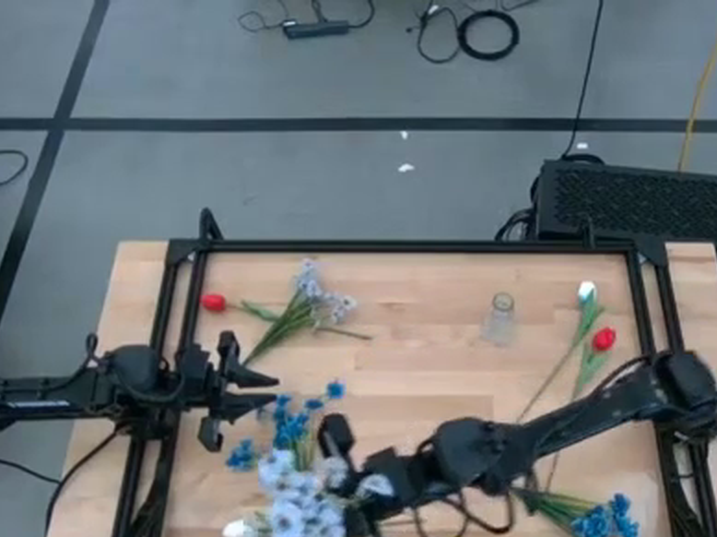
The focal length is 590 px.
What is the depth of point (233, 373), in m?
0.88
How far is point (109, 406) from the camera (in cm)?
83.6
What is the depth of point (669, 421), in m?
0.67
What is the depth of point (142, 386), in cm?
80.5
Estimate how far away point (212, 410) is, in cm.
84.1
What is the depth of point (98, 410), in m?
0.85
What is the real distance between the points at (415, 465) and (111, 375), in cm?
44.3
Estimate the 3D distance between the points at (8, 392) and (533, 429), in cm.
76.0
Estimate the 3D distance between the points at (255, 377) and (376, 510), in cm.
36.2
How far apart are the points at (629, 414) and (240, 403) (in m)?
0.53
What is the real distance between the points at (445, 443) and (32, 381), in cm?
66.6
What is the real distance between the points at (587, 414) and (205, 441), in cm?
50.6
